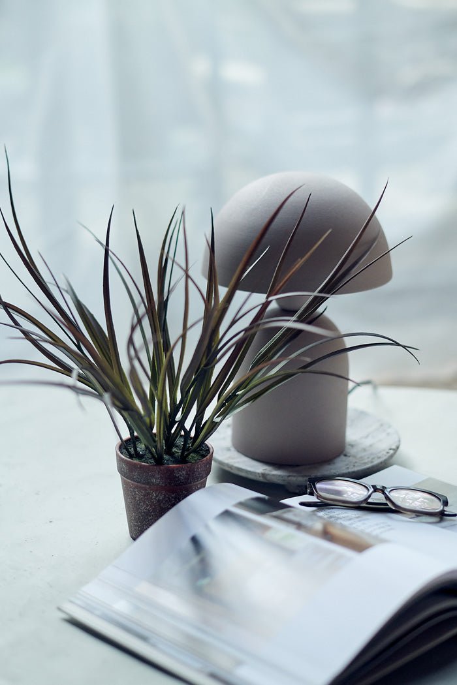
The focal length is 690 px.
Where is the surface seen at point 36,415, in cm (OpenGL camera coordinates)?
(-32, -12, -115)

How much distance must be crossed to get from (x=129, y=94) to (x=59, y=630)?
1.49m

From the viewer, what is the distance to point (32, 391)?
1292 millimetres

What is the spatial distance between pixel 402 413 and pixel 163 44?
1152mm

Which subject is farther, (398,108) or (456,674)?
(398,108)

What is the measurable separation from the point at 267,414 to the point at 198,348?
0.81 feet

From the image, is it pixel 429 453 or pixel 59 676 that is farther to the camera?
pixel 429 453

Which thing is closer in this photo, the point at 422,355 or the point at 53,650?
the point at 53,650

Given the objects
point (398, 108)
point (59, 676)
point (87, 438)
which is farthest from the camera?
point (398, 108)

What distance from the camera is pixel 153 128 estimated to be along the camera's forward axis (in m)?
1.81

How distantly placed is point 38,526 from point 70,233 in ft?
3.69

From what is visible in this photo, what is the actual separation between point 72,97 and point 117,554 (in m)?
1.33

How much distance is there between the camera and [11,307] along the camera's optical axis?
66cm

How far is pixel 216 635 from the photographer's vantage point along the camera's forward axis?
51cm

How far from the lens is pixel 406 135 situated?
1.71 m

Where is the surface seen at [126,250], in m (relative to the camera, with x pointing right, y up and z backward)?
(-0.28, 0.26, -1.92)

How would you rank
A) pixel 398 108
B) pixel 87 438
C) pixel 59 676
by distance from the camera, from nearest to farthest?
pixel 59 676 → pixel 87 438 → pixel 398 108

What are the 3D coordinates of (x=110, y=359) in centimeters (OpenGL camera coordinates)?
(-12, -2, -69)

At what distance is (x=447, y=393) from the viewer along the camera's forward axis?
1240 mm

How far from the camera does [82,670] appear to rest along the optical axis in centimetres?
54

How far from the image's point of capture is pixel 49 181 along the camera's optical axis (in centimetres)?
172

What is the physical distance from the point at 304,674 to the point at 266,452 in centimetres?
41

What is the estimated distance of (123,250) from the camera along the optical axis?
1915 mm
